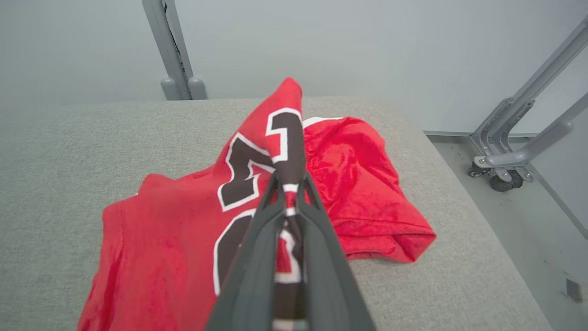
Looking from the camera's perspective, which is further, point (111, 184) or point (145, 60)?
point (145, 60)

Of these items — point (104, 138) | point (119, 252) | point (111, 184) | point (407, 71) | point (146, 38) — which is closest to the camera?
point (119, 252)

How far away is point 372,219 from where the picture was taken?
194mm

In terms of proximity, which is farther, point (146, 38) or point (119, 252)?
point (146, 38)

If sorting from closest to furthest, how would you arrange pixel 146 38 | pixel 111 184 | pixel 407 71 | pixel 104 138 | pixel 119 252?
pixel 119 252 < pixel 111 184 < pixel 104 138 < pixel 146 38 < pixel 407 71

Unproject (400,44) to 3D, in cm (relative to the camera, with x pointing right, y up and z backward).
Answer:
(27.2, 29.7, -55.8)

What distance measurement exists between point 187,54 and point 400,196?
1.873 feet

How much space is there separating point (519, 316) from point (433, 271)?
0.077 meters

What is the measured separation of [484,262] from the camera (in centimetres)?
21.1

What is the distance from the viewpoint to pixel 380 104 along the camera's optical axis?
388 mm

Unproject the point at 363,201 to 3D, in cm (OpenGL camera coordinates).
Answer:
(6.3, -3.4, -20.0)

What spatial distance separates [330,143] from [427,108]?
61.9 centimetres

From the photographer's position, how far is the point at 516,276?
20.3 centimetres

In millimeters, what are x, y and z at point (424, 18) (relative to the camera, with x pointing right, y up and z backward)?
(307, 338, -511)

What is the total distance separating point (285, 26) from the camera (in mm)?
512

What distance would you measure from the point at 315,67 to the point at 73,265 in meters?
0.590

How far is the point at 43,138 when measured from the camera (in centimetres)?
26.7

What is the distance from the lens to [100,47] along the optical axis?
499 mm

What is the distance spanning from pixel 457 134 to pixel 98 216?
98.0cm

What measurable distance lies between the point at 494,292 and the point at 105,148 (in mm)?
430

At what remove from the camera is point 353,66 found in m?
0.599

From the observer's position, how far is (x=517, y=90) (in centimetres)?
67.1

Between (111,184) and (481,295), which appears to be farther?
(111,184)
